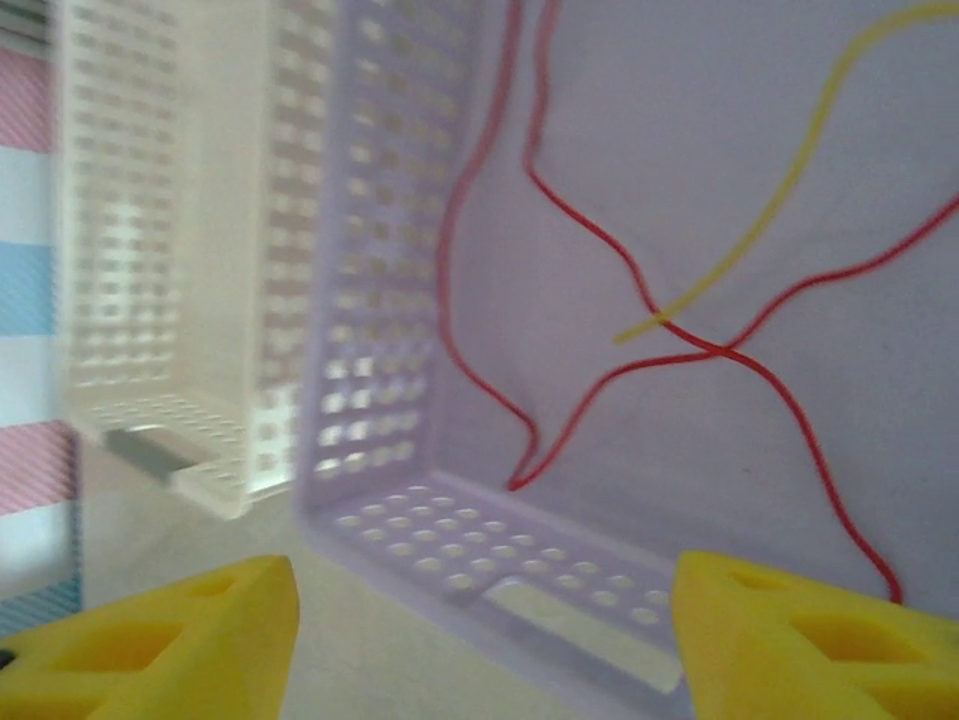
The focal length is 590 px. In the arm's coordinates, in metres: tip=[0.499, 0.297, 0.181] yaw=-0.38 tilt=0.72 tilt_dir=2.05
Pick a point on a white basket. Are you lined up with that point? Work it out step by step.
White basket: pixel (195, 101)
Spot straight below the gripper: (710, 447)
Offset right in the picture ≈ -0.332 m
Offset up in the picture ≈ 0.214 m
Picture right, in the arm's axes = (cos(yaw), sin(yaw)) = (cos(-0.38), sin(-0.38)) = (0.929, -0.371)
Picture up, in the arm's axes = (-sin(yaw), cos(yaw)) = (0.371, 0.929)
Move = offset right · picture right + offset up · picture up = -0.332 · (0.929, -0.371) + 0.214 · (0.371, 0.929) = (-0.229, 0.322) m
New position = tip + move = (0.499, 0.297) + (-0.229, 0.322) = (0.270, 0.619) m
Length of the move = √((-0.229)² + 0.322²) = 0.395 m
Lined up (within 0.02 m)? 0.395 ≥ 0.02, so no
